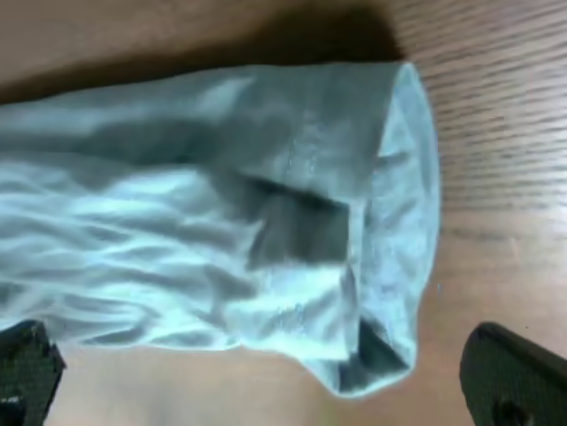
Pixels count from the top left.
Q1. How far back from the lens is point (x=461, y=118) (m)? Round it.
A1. The camera is 0.13 meters from point (x=461, y=118).

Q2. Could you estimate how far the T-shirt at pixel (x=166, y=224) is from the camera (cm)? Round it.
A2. Around 14 centimeters.

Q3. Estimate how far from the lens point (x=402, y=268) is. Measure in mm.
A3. About 157 millimeters.

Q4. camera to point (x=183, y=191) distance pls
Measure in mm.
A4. It's roughly 132 millimeters from the lens.

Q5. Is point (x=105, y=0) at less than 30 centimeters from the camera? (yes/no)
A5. Yes.

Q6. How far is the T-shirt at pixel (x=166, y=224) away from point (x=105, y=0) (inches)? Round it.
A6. Close to 3 inches.

